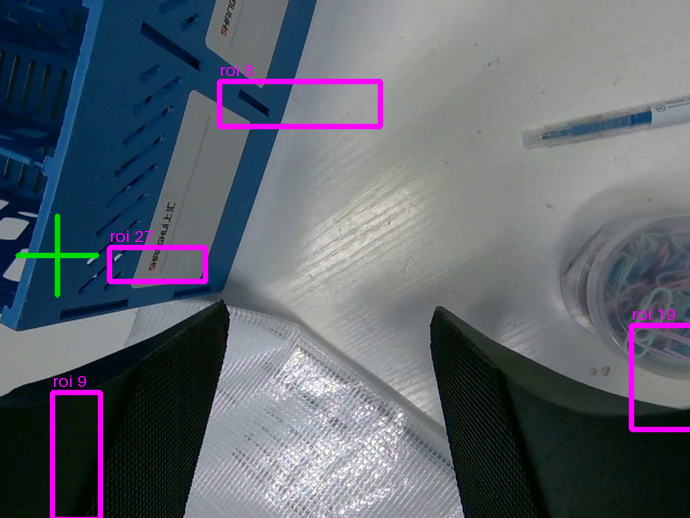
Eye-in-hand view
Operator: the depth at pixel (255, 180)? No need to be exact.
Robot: around 239 mm
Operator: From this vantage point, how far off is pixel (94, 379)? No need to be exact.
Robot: around 82 mm
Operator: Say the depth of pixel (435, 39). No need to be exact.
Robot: around 217 mm
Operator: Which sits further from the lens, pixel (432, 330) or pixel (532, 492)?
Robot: pixel (432, 330)
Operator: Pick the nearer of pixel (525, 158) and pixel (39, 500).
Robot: pixel (39, 500)
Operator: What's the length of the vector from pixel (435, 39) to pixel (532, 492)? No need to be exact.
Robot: around 214 mm
